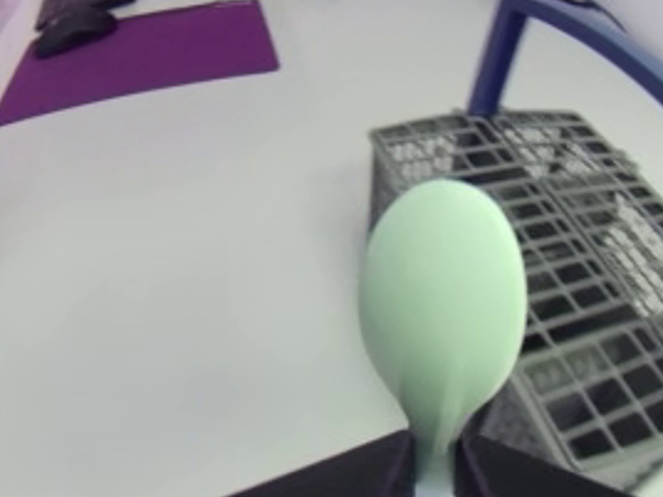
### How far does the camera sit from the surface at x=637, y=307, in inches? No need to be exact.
9 inches

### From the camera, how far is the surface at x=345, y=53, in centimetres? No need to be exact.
65 centimetres

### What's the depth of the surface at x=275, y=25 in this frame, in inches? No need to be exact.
28 inches

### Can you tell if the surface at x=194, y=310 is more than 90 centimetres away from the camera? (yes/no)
no

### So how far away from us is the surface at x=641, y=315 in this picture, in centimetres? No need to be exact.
22 centimetres

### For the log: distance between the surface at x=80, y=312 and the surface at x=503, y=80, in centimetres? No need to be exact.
32 centimetres

